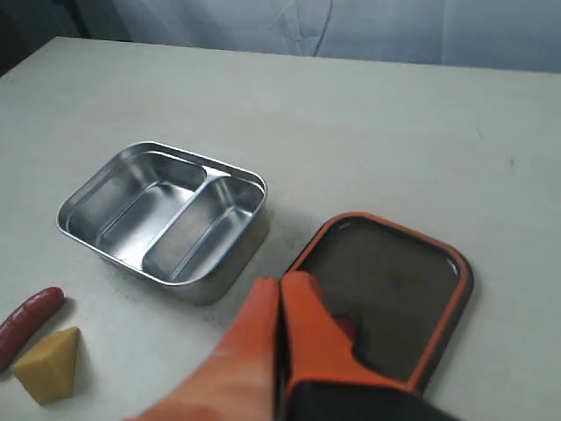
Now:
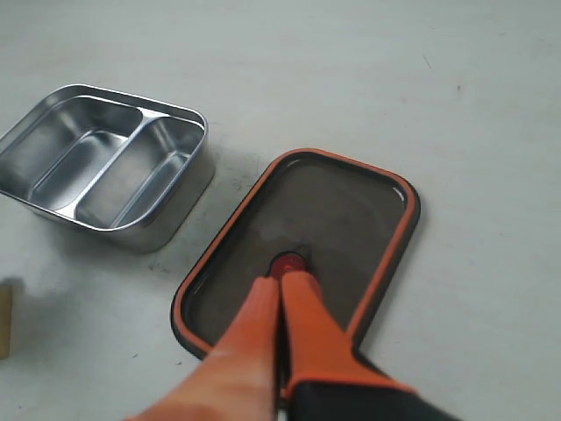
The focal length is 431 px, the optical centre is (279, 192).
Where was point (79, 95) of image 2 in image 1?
[149, 150]
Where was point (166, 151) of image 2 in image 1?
[225, 206]
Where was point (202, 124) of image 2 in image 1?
[261, 186]
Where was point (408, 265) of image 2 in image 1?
[461, 339]
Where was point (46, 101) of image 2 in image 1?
[120, 155]
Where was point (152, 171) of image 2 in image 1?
[210, 224]
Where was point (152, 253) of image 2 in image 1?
[207, 304]
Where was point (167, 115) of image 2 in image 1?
[229, 175]
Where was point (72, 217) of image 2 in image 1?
[139, 269]
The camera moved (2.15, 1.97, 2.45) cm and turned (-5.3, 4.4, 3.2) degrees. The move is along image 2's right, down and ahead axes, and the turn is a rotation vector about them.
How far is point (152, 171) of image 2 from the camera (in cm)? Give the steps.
Match in image 1: (210, 224)
Lens distortion: small
Corrected for the turn = (210, 224) rotated by (5.3, -4.4, -3.2) degrees = (177, 189)
Disparity in x = 177 - 152 = 25 px
Pixels from centre = 177 - 279 = -102 px
Depth = (focal length * move right - pixels from centre * move ahead) / disparity = (431 * 2.15 - (-102) * 2.45) / 25 = (926.65 - (-249.9)) / 25 = 1176.55 / 25 = 47.1 cm
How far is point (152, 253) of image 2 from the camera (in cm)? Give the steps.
Match in image 1: (207, 304)
Lens distortion: small
Corrected for the turn = (207, 304) rotated by (5.3, -4.4, -3.2) degrees = (180, 268)
Disparity in x = 180 - 152 = 28 px
Pixels from centre = 180 - 279 = -99 px
Depth = (focal length * move right - pixels from centre * move ahead) / disparity = (431 * 2.15 - (-99) * 2.45) / 28 = (926.65 - (-242.55)) / 28 = 1169.2 / 28 = 41.8 cm
